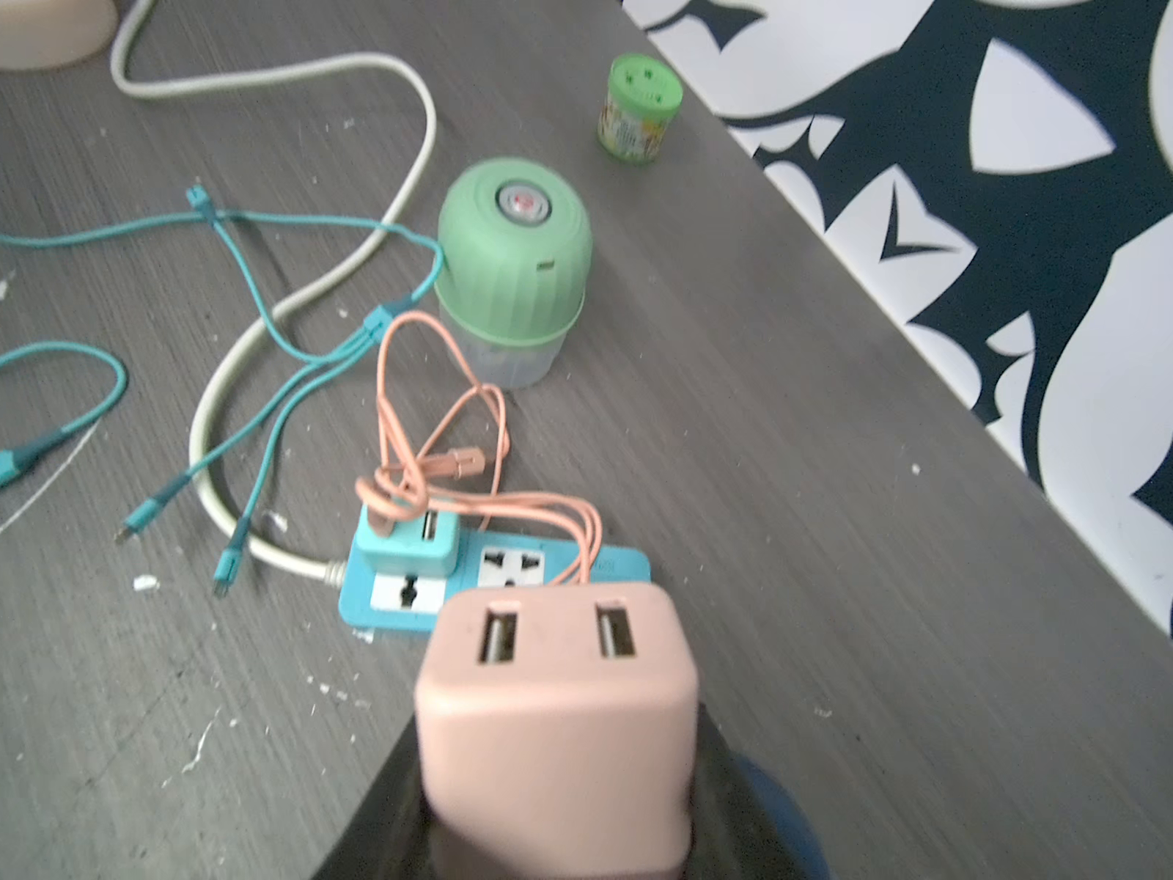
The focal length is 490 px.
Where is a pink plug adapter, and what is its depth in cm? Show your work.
Position in the image: (556, 680)
Edges: (417, 731), (696, 731)
Size in pixels = 696 - 417 = 279 px
Actual size ~ 3.7 cm
Depth = focal length * actual size / size in pixels = 490 * 3.7 / 279 = 6.5 cm
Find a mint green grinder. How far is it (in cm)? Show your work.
Position in the image: (512, 224)
Edges: (442, 270), (587, 276)
Size in pixels = sqrt((587 - 442)**2 + (276 - 270)**2) = 145 px
Actual size ~ 7.5 cm
Depth = focal length * actual size / size in pixels = 490 * 7.5 / 145 = 25.3 cm
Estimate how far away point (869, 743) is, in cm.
29.5
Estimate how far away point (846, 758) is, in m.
0.288
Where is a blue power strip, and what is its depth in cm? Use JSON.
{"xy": [498, 560], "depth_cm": 25.3}
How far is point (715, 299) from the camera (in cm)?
42.0
